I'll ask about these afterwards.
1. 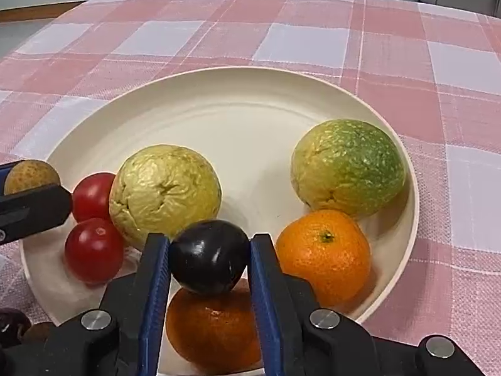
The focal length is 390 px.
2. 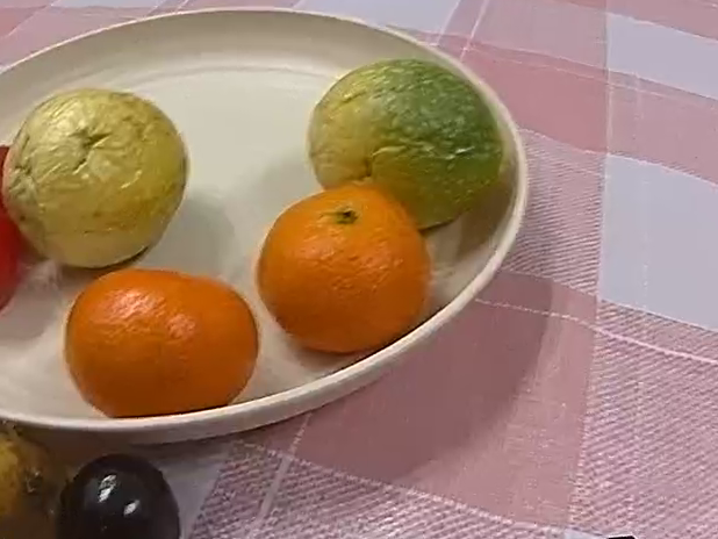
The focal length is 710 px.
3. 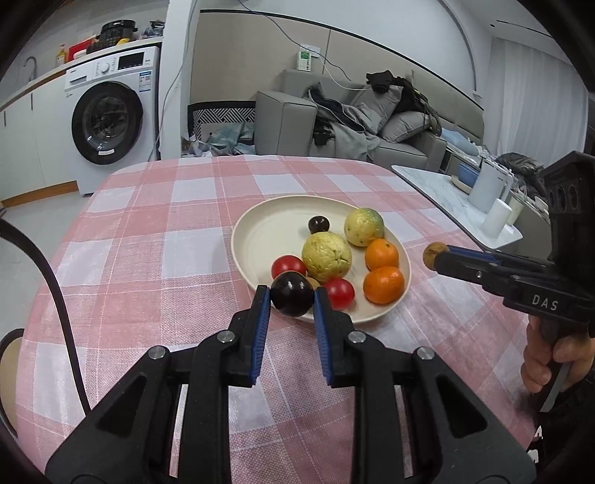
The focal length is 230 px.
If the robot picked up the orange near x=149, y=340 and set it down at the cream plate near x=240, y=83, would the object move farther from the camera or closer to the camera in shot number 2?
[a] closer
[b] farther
b
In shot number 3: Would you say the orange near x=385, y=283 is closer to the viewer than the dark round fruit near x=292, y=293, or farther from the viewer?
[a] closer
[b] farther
b
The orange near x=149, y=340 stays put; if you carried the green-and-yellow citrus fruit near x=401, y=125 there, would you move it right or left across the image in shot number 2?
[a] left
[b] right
a
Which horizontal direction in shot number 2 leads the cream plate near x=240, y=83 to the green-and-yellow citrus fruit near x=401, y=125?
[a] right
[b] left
a
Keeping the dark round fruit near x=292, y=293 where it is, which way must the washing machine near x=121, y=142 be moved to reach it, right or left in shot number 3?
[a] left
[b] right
b
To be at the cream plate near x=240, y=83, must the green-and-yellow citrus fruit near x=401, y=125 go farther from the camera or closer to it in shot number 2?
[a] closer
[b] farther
b
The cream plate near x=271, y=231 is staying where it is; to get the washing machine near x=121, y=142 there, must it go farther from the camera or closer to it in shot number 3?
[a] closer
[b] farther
a
